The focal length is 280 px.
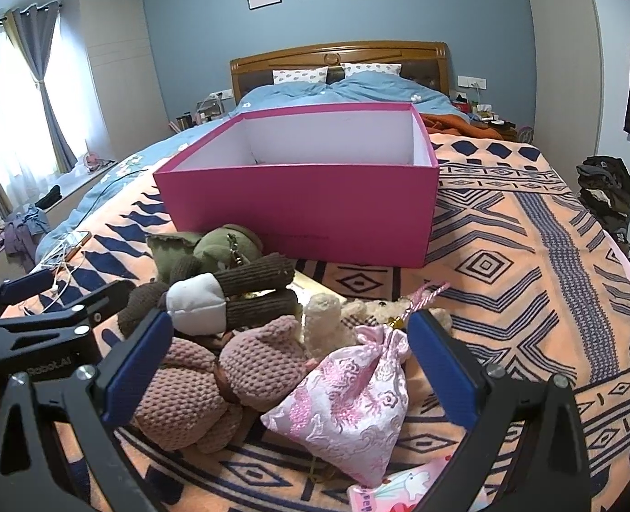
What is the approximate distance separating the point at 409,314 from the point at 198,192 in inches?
8.63

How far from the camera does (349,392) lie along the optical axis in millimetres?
137

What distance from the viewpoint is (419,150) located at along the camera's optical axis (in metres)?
0.295

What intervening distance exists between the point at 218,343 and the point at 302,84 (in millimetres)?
1957

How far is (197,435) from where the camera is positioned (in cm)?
13.2

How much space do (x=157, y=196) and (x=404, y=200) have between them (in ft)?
1.502

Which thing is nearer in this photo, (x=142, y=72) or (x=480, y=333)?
(x=480, y=333)

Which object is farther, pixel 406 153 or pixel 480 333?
pixel 406 153

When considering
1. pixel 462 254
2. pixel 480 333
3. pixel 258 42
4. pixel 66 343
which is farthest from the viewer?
pixel 258 42

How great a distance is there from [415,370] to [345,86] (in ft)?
5.781

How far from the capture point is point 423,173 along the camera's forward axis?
0.639 feet

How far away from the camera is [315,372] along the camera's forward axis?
0.488 ft

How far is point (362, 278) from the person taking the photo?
0.261 metres

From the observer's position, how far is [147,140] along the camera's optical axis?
2.174m

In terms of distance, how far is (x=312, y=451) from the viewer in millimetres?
122

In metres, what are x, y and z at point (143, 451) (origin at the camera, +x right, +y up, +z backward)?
(-0.119, -0.149, -0.138)

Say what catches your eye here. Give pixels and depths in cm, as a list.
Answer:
- orange patterned blanket (527, 267): 23.3 cm
- pink box (300, 203): 23.8 cm

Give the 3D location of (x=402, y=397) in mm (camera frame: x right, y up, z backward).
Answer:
(49, -78, -135)
